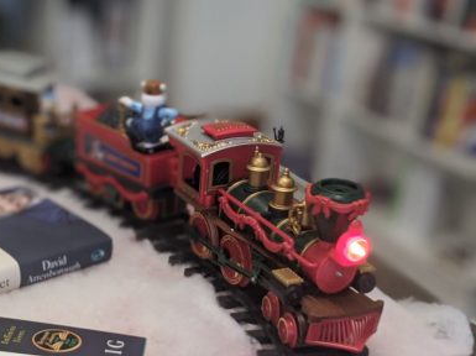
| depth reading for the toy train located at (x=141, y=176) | 1.091 metres. |
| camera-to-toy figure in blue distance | 1.085 metres. |
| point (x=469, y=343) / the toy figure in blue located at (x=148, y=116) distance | 0.340 metres. |
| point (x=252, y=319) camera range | 0.962 metres. |
